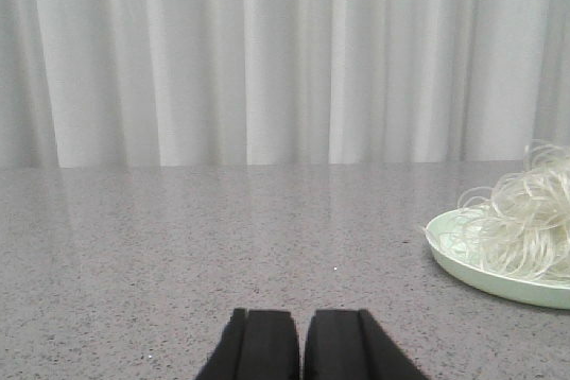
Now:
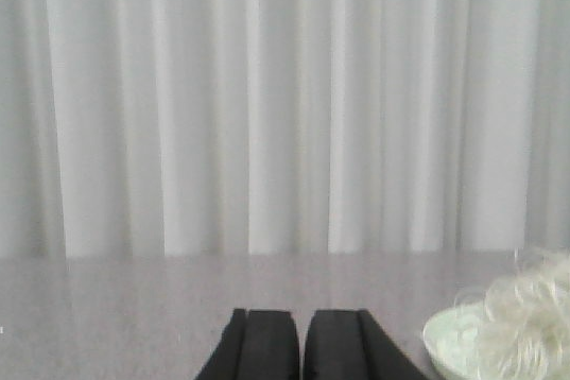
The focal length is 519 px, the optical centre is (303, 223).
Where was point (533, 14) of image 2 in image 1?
out of view
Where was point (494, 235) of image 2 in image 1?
[499, 144]
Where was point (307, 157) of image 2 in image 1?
[307, 61]
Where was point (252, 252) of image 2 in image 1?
[250, 162]
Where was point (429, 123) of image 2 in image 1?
[437, 22]
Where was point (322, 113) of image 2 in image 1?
[323, 11]
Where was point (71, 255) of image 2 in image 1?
[64, 165]
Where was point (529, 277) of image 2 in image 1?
[539, 172]
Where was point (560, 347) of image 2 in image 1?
[569, 239]
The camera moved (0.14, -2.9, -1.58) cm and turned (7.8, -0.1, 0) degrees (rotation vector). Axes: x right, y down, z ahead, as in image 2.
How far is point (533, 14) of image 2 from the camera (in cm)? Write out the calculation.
Match in image 1: out of view, so can't triangulate
Estimated depth ≈ 74.9 cm
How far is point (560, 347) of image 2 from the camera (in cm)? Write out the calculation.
Match in image 1: (569, 239)
Lens distortion: small
Without the rotation = (569, 239) rotated by (-7.8, 0.1, 0) degrees = (574, 311)
Disparity in y = 311 - 347 = -36 px
Pixels from centre = 311 - 223 = 88 px
Depth = (focal length × move down - pixels from centre × move ahead) / disparity = (519 × (-2.9) - 88 × (-1.58)) / (-36) = (-1505.1 - (-139.04)) / (-36) = -1366.06 / (-36) = 37.9 cm
